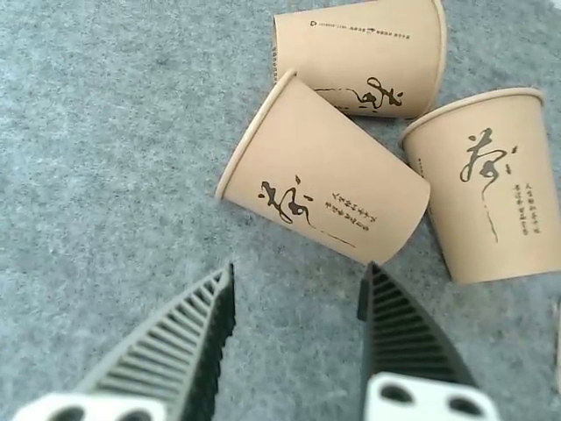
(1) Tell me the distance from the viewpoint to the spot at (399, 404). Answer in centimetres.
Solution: About 7.3cm.
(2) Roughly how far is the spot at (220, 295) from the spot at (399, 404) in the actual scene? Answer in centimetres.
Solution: About 5.5cm.
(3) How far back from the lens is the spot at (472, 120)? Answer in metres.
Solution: About 0.176m.
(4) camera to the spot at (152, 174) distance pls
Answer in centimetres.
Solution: About 21.0cm.
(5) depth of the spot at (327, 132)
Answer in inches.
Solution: About 6.4in.
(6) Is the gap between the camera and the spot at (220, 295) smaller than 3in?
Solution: No.
